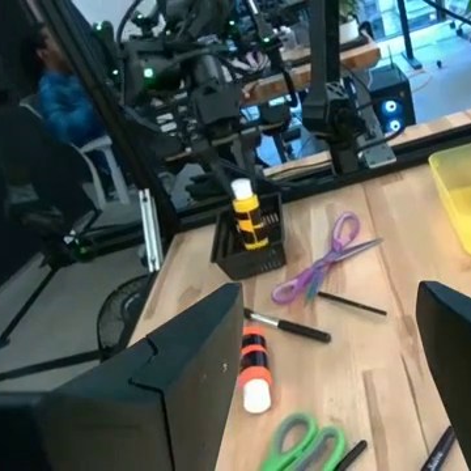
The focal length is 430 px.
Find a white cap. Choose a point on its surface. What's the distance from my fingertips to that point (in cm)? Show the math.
Where the fingertips would meet: at (342, 305), depth ~ 10.9 cm
White cap: at (257, 387), depth ~ 42.9 cm
Ahead = object depth - fingertip depth = 42.9 - 10.9 = 32.0 cm
Right of the fingertips ~ -5.5 cm
Down from the fingertips ~ 13.8 cm
Distance = sqrt(ahead**2 + right**2 + down**2) = sqrt(32.0**2 + (-5.5)**2 + 13.8**2) = 35.3 cm
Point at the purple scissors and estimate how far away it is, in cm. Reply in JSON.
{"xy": [309, 279], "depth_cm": 58.1}
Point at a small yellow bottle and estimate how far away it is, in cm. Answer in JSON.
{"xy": [245, 203], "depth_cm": 56.9}
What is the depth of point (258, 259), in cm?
61.2
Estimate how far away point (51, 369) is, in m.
1.922
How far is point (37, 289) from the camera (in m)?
2.617
